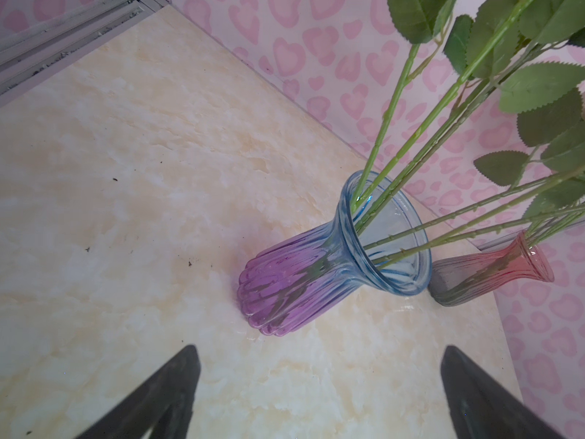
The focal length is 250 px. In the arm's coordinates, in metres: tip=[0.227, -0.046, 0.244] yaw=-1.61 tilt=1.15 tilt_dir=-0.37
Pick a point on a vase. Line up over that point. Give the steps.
Vase: pixel (296, 279)
Spot straight below the gripper: (179, 381)
Gap right in the picture ≈ 0.058 m
Gap up in the picture ≈ 0.076 m
Picture right, in the arm's axes = (cos(yaw), sin(yaw)) = (cos(-1.61), sin(-1.61)) = (-0.039, -0.999)
Picture up, in the arm's axes = (-sin(yaw), cos(yaw)) = (0.999, -0.039)
Move = gap right × picture right + gap up × picture up = 0.058 × (-0.039, -0.999) + 0.076 × (0.999, -0.039) = (0.074, -0.061) m
Goal = tip + move = (0.227, -0.046) + (0.074, -0.061) = (0.301, -0.107) m
Distance to move = √(0.074² + (-0.061)²) = 0.096 m
Lined up to begin with (within 0.02 m)? 0.096 ≥ 0.02, so no
